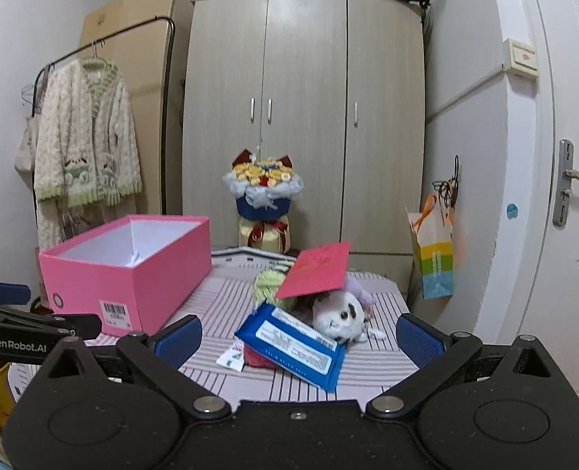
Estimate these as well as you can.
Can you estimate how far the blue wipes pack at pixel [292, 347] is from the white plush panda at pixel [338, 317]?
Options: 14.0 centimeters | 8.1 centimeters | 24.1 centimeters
8.1 centimeters
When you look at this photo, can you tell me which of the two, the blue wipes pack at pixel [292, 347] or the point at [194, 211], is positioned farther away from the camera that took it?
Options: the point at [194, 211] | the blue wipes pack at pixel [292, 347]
the point at [194, 211]
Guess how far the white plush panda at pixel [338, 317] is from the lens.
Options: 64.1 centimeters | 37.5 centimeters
37.5 centimeters
